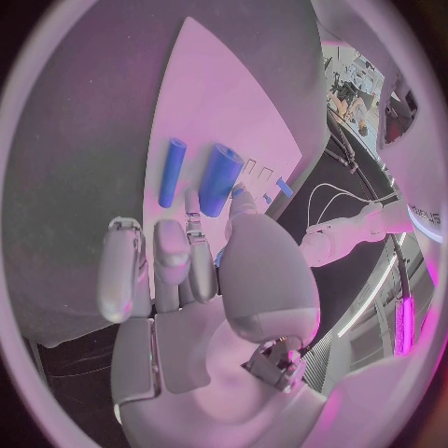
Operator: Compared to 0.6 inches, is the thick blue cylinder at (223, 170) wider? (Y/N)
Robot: Y
